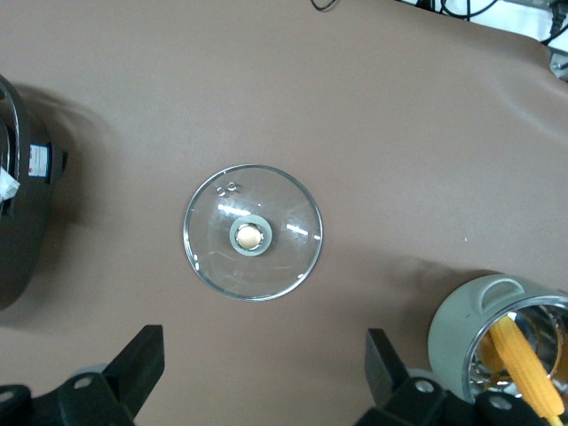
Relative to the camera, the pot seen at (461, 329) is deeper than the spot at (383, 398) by 400 millimeters.
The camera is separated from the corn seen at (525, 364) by 527 millimeters.
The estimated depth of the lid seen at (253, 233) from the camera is 551 millimeters.
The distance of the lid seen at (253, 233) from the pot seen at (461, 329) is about 354 millimeters.
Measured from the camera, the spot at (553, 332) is 566 millimeters away.
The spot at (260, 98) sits 592 millimeters from the camera.
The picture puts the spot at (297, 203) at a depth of 606 millimeters.
